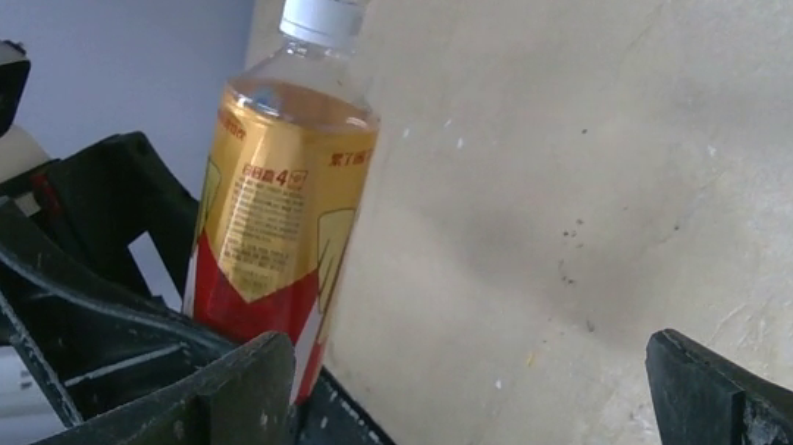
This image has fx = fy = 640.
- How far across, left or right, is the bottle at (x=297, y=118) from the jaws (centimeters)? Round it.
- 7 cm left
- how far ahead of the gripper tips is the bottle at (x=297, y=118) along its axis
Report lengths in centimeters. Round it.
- around 11 cm
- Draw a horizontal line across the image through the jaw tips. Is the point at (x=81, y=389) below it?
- yes
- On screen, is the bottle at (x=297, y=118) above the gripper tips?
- yes
